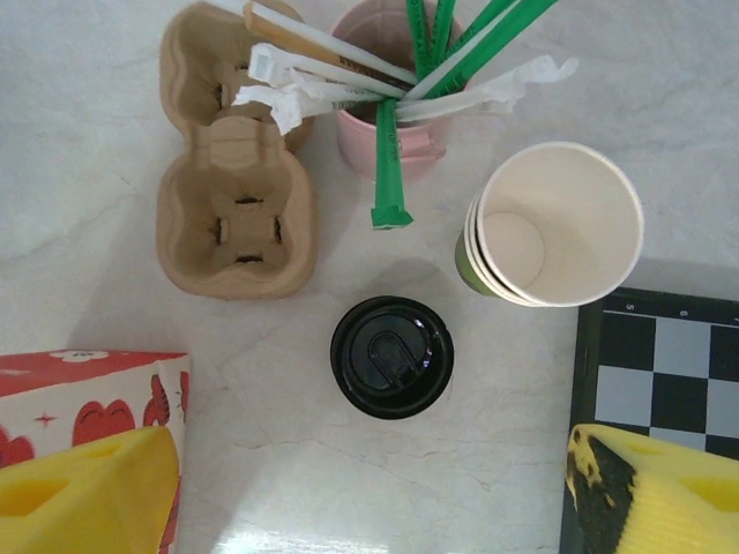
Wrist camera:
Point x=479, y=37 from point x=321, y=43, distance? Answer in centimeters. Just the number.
9.1
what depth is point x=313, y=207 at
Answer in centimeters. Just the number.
31.0
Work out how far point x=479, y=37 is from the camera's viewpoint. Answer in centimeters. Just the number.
25.8
